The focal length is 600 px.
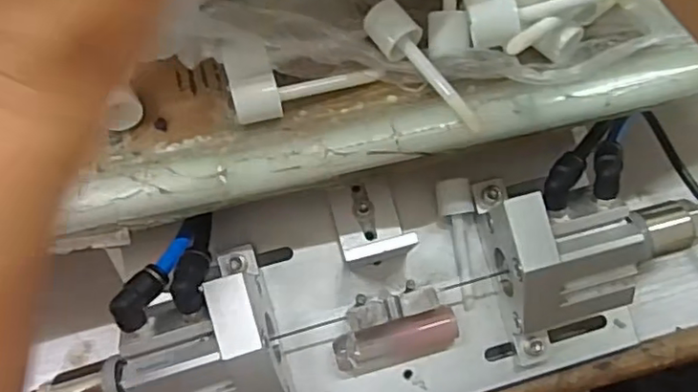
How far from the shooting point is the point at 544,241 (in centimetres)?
28.4

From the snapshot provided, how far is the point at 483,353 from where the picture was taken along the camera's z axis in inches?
13.33

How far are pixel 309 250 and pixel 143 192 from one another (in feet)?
0.33

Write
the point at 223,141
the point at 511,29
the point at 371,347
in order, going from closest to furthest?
the point at 511,29 → the point at 223,141 → the point at 371,347

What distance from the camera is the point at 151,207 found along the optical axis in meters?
0.28

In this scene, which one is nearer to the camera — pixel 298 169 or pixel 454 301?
pixel 298 169

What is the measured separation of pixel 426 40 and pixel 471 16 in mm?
30

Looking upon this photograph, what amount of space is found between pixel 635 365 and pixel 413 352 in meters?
0.14

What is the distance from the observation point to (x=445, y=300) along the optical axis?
0.34 m

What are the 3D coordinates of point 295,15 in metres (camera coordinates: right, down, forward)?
(-0.024, -0.083, 0.286)

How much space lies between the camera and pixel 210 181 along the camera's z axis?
28.4cm

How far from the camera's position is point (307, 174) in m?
0.28

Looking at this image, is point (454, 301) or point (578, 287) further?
point (454, 301)

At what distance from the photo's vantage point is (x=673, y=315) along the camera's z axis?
0.36m

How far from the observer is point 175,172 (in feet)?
0.94

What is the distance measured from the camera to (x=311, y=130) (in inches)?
11.33

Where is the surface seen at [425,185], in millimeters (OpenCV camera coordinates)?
(45, -6, 352)

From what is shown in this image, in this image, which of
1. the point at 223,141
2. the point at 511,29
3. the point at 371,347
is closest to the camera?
the point at 511,29

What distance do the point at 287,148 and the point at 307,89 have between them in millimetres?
35

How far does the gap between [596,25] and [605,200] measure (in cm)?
8.8

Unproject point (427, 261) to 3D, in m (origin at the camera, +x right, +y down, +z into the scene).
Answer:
(0.047, 0.039, 0.349)

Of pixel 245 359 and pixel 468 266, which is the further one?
pixel 468 266

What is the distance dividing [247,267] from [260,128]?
8.2 cm
